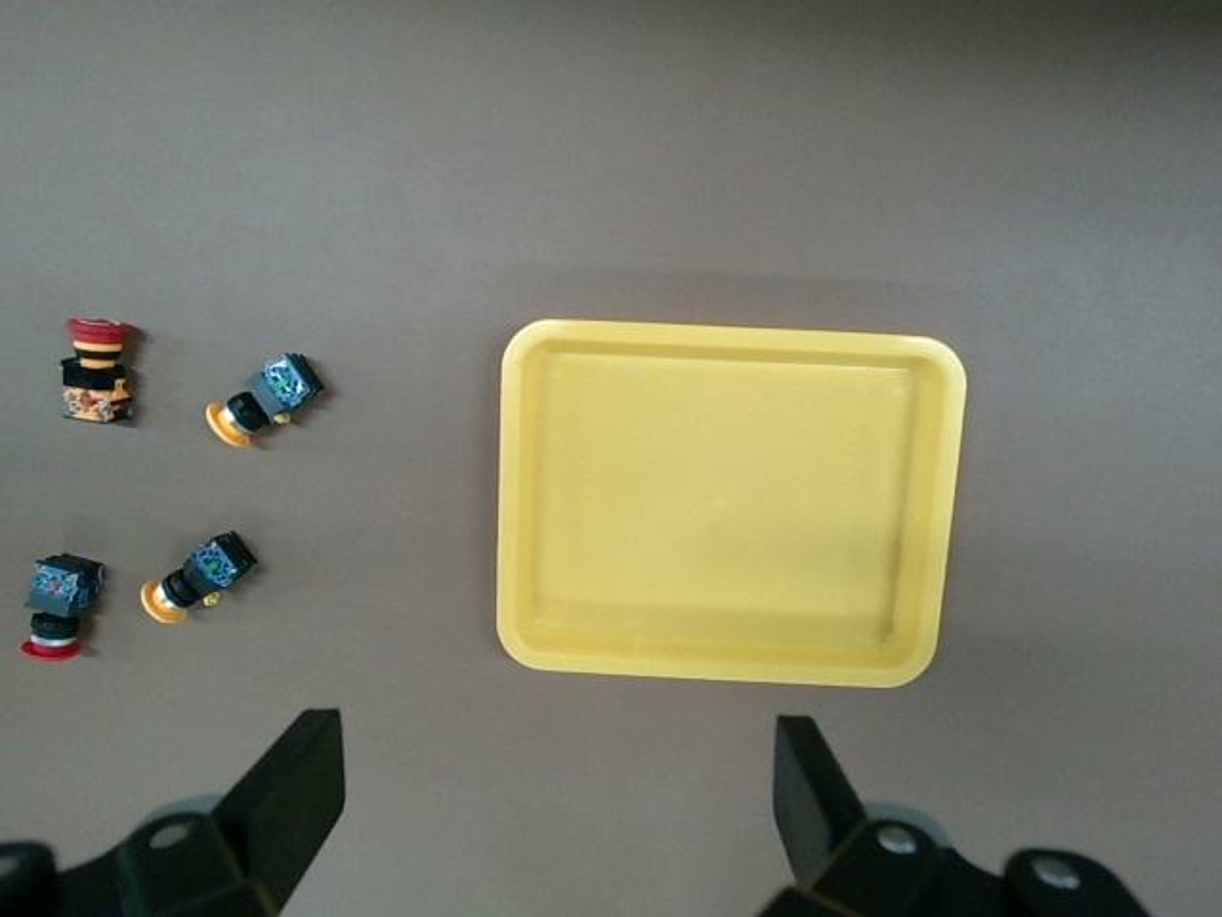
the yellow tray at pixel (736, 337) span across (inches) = 13.2
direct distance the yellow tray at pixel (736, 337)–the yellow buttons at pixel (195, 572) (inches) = 17.5
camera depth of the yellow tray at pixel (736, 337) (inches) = 20.8
